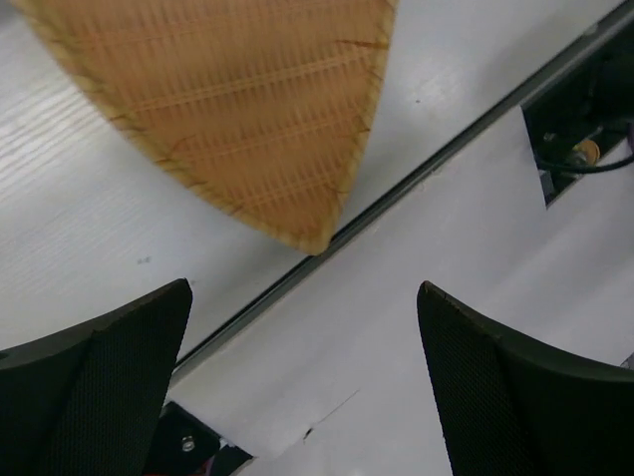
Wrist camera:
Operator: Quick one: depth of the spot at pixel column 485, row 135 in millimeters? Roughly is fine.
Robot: 362
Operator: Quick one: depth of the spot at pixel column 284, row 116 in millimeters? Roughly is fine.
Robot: 276
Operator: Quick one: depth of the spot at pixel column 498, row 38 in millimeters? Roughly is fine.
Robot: 342
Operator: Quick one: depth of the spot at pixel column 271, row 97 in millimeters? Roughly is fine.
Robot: 273
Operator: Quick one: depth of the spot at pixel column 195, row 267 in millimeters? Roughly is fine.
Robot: 299
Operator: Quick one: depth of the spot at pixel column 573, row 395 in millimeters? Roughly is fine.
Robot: 56
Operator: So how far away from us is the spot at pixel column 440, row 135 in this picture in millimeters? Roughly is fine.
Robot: 347
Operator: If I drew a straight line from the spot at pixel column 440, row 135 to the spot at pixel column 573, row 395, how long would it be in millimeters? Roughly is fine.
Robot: 321
